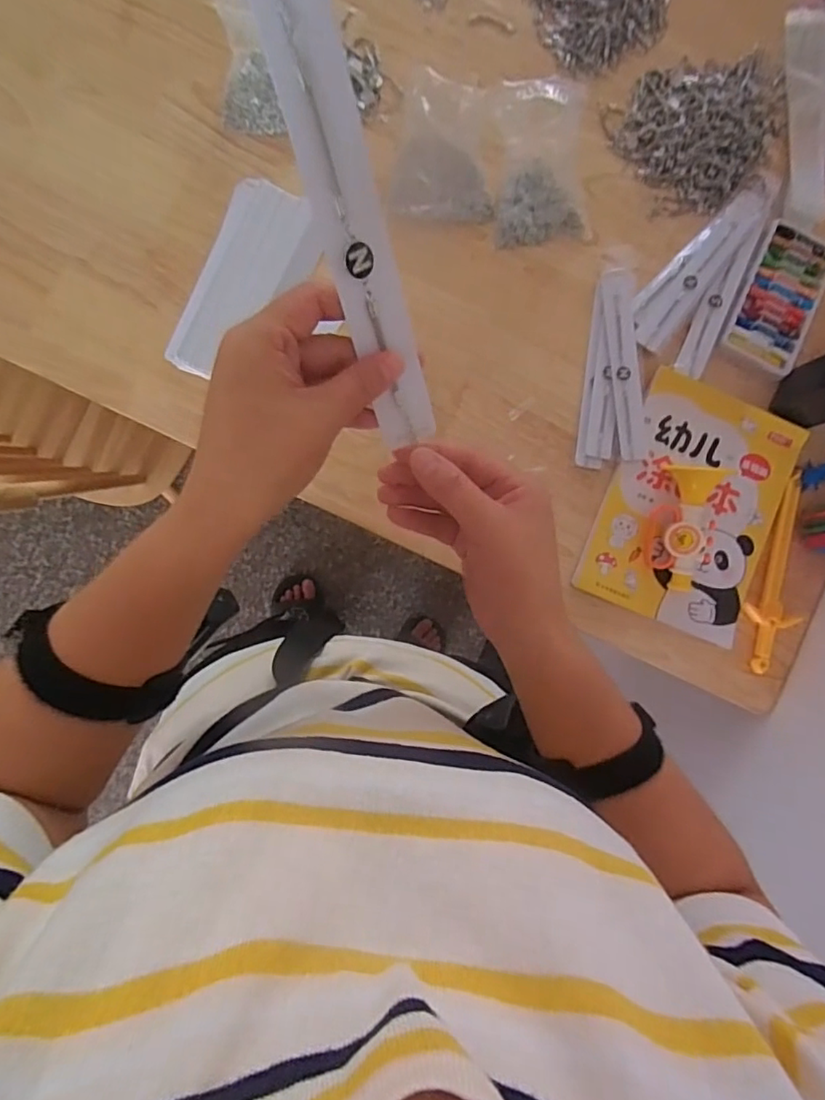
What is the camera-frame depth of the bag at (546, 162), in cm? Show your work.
Edges: (537, 78), (541, 244)
Real span across the view ≈ 17.2 cm
Span in pixels = √((541 - 537)² + (244 - 78)²) = 166 px
Focal length ≈ 580 px
Depth = focal length × real span / span in pixels = 580 × 17.2 / 166 = 60.1 cm
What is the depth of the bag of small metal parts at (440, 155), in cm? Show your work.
Edges: (430, 68), (430, 221)
Real span across the view ≈ 15.7 cm
Span in pixels = 221 - 68 = 153 px
Depth = focal length × real span / span in pixels = 580 × 15.7 / 153 = 59.5 cm
